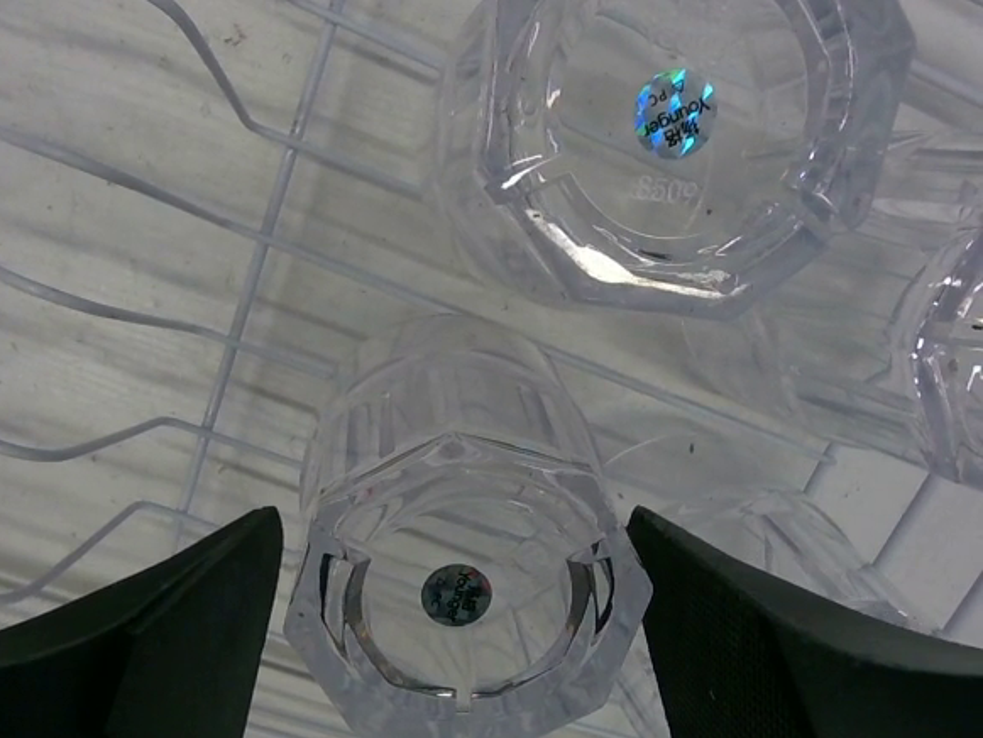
Q1. If the holographic sticker at pixel <670, 105> and the small dark round sticker at pixel <457, 593> swapped places, would the holographic sticker at pixel <670, 105> end up farther left in the picture?
a: yes
b: no
A1. a

Q2. Would the small dark round sticker at pixel <457, 593> have a smaller row number than the holographic sticker at pixel <670, 105> in an image array where row 0 is the top?
a: yes
b: no
A2. b

Q3. In a horizontally flipped copy of this photo, which side of the small dark round sticker at pixel <457, 593> would the holographic sticker at pixel <670, 105> be on: right or left?
a: right
b: left
A3. b

